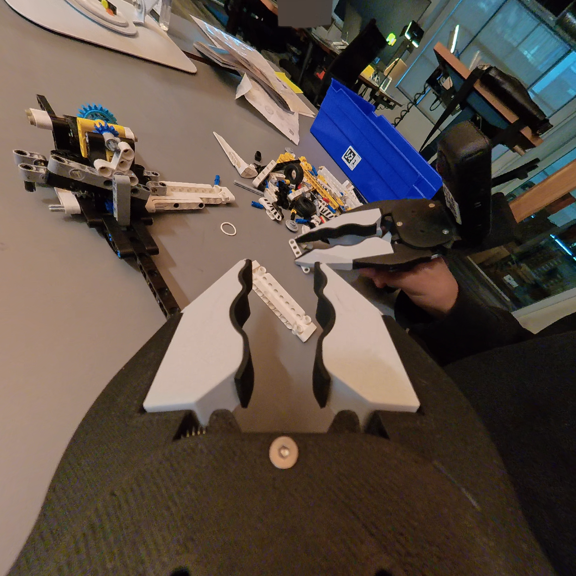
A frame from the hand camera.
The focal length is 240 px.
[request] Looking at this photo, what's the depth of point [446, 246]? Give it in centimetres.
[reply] 23.0 cm.
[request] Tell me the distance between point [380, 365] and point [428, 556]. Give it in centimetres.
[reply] 4.0 cm.
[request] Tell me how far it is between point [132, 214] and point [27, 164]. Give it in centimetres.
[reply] 5.9 cm.
